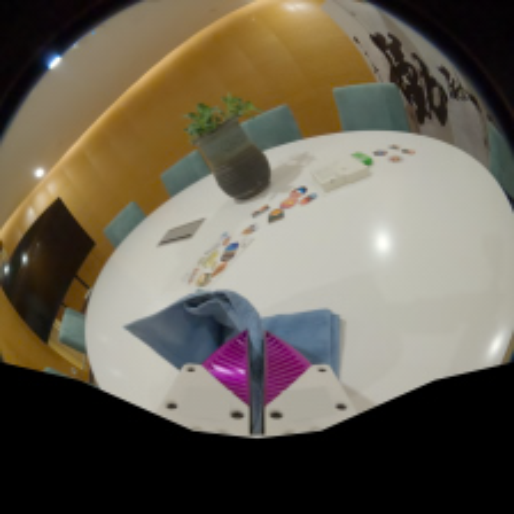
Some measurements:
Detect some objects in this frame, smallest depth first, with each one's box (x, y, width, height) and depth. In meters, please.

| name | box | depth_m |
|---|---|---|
| white box | [312, 156, 60, 37] | 0.487 |
| green plastic object | [351, 151, 23, 14] | 0.507 |
| colorful sticker | [268, 209, 17, 14] | 0.548 |
| green potted plant | [186, 94, 85, 106] | 0.605 |
| dark plant pot | [195, 117, 76, 83] | 0.606 |
| teal chair | [241, 106, 62, 45] | 1.275 |
| teal chair | [161, 151, 50, 44] | 1.650 |
| teal chair | [103, 202, 42, 46] | 1.732 |

